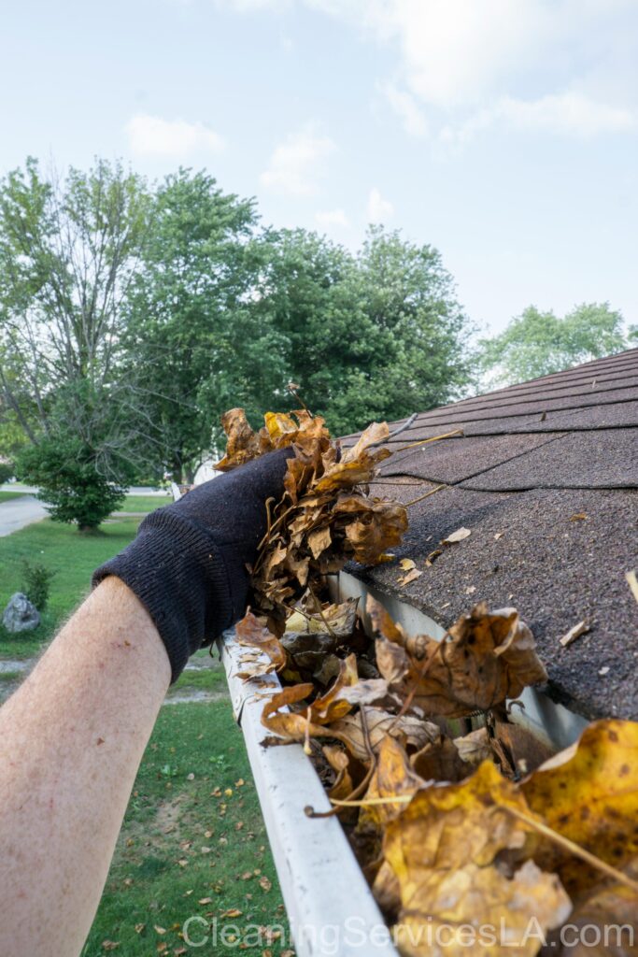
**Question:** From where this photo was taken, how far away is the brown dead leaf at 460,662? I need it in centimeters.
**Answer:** 56.0 cm

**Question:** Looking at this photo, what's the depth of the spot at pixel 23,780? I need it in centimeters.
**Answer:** 66.7 cm

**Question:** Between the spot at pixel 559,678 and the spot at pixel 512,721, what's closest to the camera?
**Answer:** The spot at pixel 559,678

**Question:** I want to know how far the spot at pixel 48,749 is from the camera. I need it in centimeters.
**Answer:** 69.0 cm

